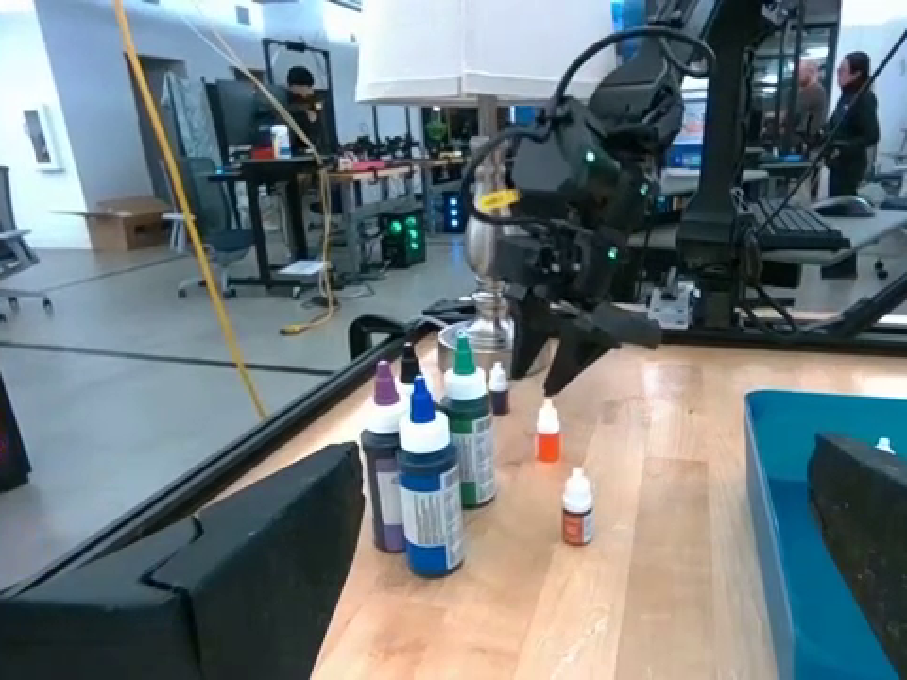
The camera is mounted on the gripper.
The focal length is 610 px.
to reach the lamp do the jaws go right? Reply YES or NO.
NO

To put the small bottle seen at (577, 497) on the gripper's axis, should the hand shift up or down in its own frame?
The gripper should go down.

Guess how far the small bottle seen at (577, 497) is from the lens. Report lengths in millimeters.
Somewhere near 382 mm.

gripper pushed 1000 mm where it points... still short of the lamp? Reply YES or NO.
NO

